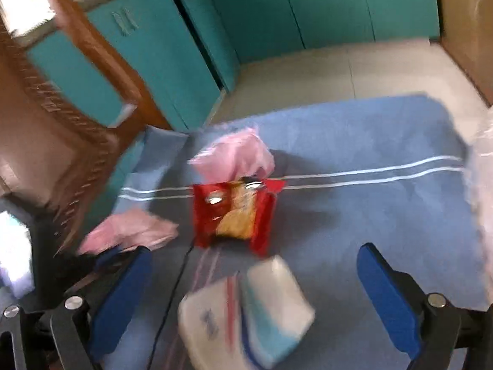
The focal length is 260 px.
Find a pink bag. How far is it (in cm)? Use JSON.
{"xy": [238, 155], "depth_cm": 23.9}
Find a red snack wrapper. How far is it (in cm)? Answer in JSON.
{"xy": [231, 208], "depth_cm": 23.4}
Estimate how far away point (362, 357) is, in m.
0.13
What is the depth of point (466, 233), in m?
0.15
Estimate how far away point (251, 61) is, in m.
1.51
